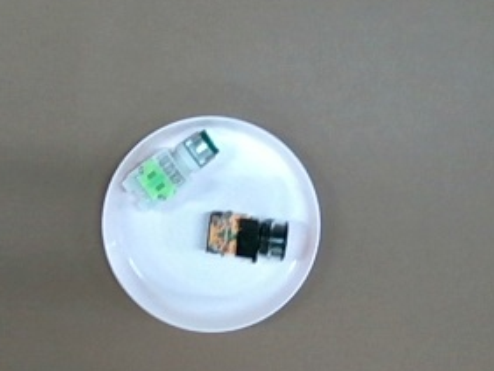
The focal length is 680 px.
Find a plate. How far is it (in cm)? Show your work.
Position in the image: (198, 291)
Edge pixels: (102, 224), (319, 224)
Size in pixels = 319 - 102 = 217 px
Real size ≈ 18.4 cm
Depth = focal length × real size / size in pixels = 680 × 18.4 / 217 = 57.7 cm
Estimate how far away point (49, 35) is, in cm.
56.5
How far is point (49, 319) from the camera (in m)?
0.607
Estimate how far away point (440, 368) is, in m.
0.605
